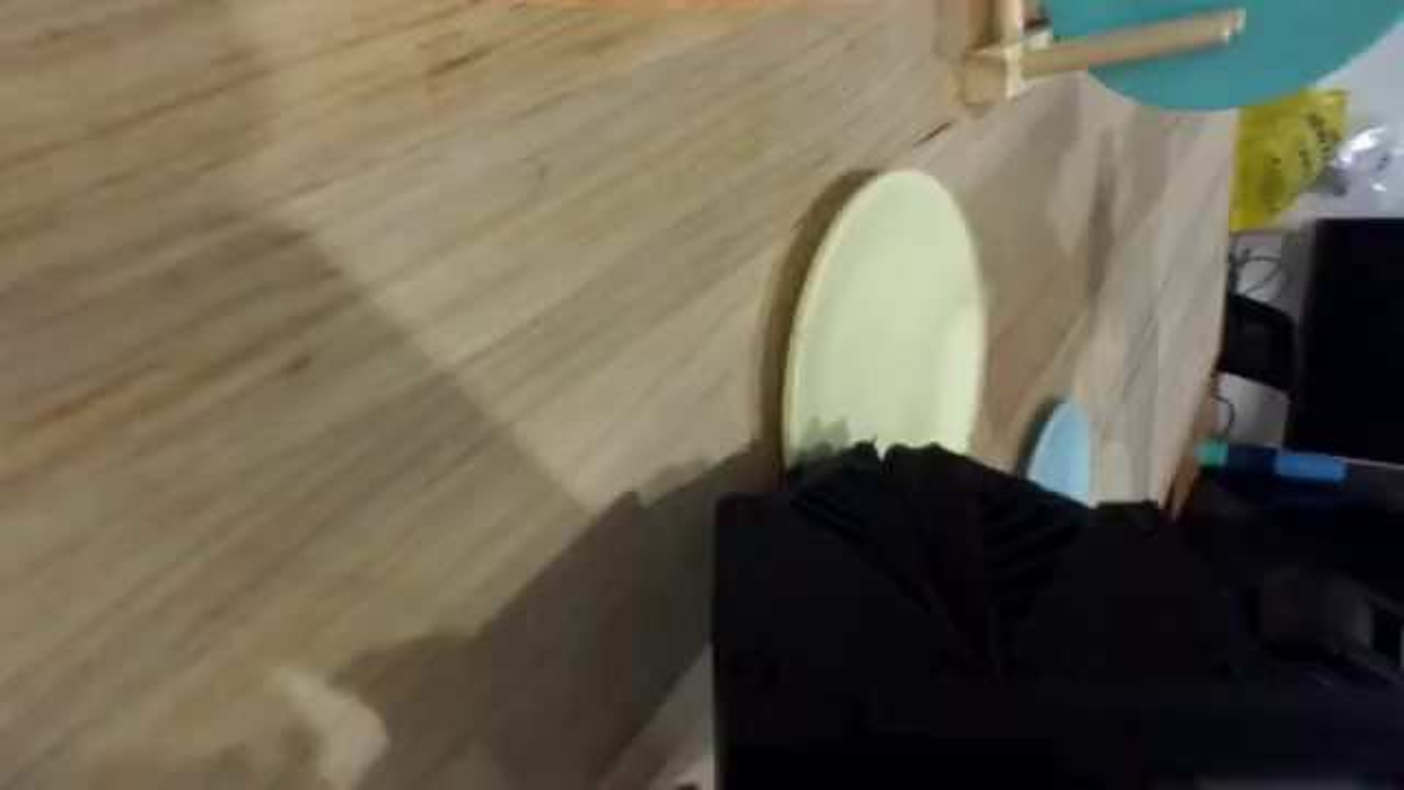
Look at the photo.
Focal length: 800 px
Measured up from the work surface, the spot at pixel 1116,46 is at 4.1 cm.
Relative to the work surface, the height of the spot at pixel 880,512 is 4.9 cm.
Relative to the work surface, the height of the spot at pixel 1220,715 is 10.1 cm.
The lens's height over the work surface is 10.6 cm.
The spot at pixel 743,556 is 3.9 cm above the work surface.
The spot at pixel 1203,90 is 6.3 cm above the work surface.
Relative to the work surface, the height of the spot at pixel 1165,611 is 9.2 cm.
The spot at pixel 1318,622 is 11.6 cm above the work surface.
